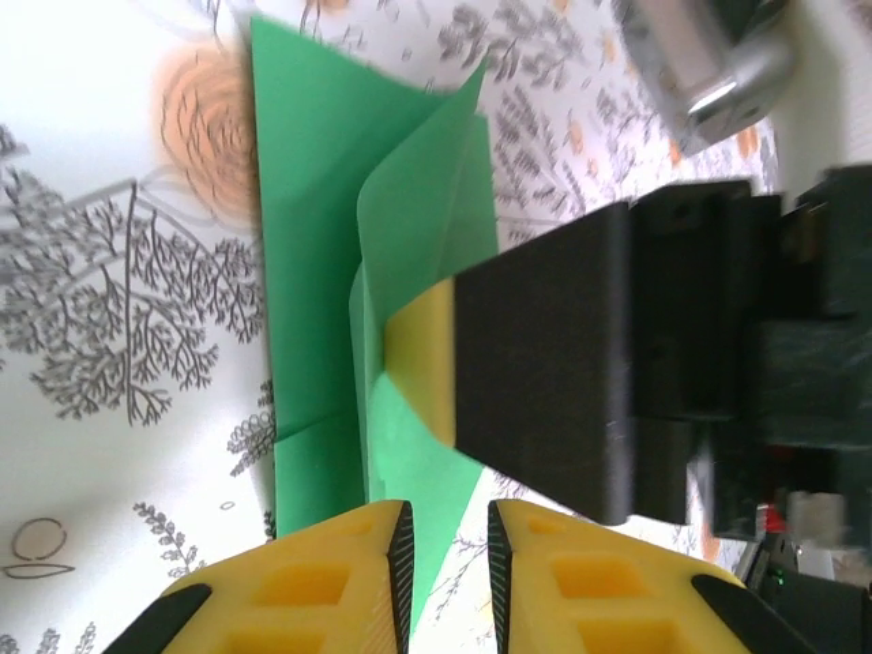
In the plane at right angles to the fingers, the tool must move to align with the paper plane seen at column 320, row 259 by 33 millimeters to the left and 28 millimeters up.
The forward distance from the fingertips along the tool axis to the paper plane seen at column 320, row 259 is 61 millimeters.
